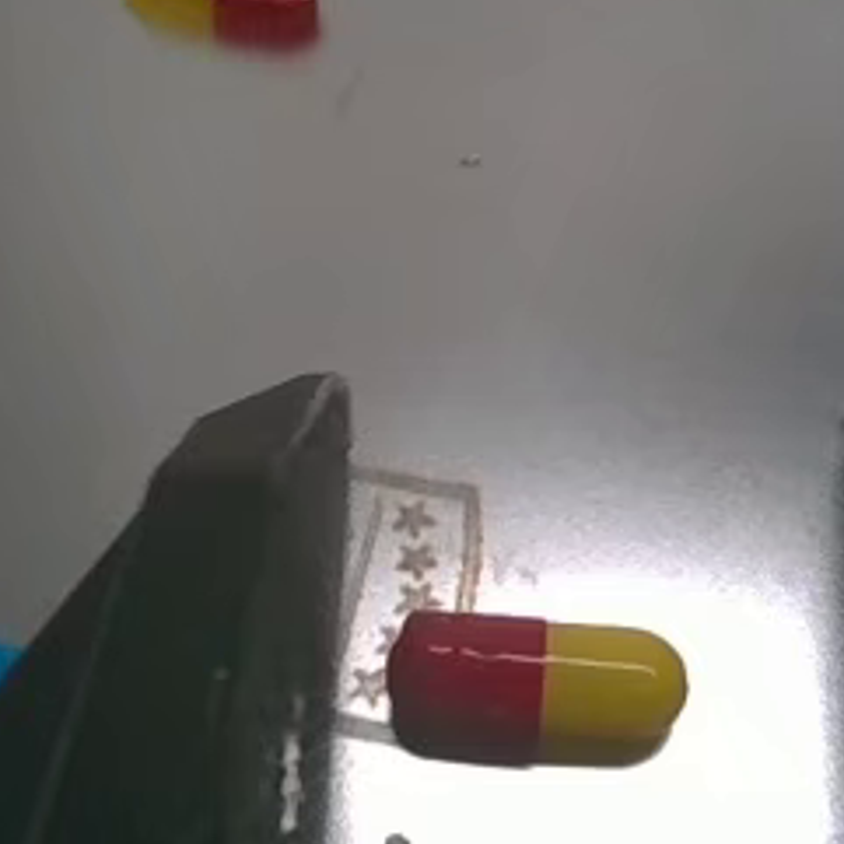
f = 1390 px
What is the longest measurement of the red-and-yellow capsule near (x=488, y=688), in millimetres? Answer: 20 millimetres.
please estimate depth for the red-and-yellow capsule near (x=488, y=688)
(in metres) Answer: 0.091 metres.
